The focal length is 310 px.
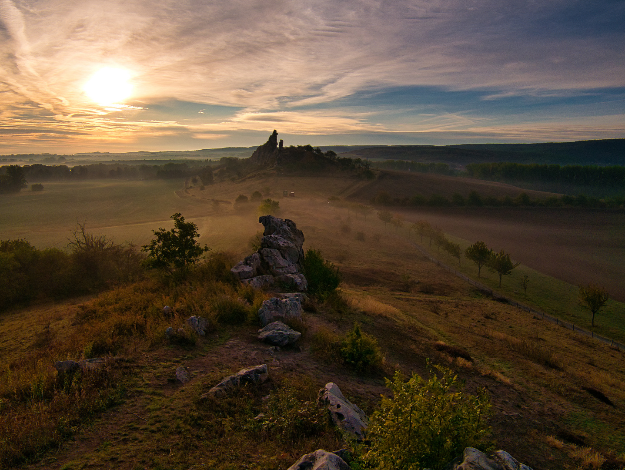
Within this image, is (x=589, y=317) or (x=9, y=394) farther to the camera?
(x=589, y=317)

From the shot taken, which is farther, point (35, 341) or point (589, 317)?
point (589, 317)

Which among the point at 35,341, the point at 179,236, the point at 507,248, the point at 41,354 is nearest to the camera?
the point at 41,354

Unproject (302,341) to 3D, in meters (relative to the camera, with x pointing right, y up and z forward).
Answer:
(-0.45, -4.56, 13.12)

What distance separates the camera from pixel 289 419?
798cm

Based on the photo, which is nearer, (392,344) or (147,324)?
(147,324)

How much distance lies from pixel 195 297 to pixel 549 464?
1465 centimetres

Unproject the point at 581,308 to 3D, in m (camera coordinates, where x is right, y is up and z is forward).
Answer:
(32.48, -8.84, 37.06)

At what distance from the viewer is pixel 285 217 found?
2768 inches

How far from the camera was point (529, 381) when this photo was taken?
50.2 feet

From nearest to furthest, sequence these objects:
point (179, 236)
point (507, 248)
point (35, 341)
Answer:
point (35, 341), point (179, 236), point (507, 248)

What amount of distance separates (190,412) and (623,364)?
3055cm

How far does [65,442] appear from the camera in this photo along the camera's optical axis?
6.72 metres

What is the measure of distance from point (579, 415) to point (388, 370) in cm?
844

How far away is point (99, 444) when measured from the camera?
266 inches

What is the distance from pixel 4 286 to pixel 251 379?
79.9 ft

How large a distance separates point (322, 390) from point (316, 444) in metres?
1.84

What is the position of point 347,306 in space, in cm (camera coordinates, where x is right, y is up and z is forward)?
(224, -461, 1978)

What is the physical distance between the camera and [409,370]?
1358 centimetres

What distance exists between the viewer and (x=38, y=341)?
14.3 m

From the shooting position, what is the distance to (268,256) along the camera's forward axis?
20078mm

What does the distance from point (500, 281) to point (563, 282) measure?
1207 cm

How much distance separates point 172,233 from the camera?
70.3 ft
